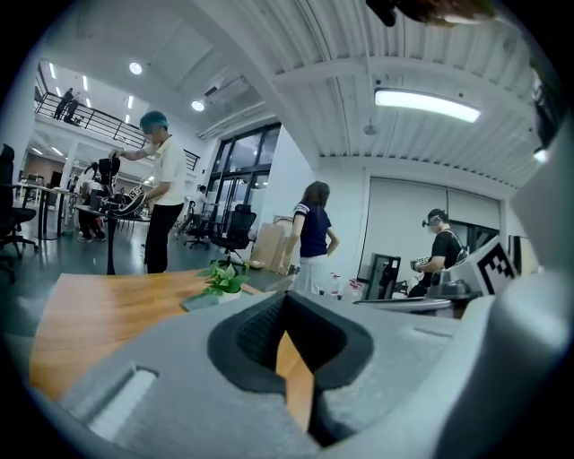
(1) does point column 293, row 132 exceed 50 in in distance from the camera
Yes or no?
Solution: Yes.
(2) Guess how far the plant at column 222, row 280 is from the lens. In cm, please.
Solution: 49.9 cm.
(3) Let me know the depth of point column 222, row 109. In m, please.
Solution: 3.966 m.
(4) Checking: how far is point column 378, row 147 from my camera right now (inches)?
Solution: 78.0 in.
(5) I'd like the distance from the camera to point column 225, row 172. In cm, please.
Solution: 466.0 cm.
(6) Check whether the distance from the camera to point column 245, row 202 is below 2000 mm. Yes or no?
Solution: No.
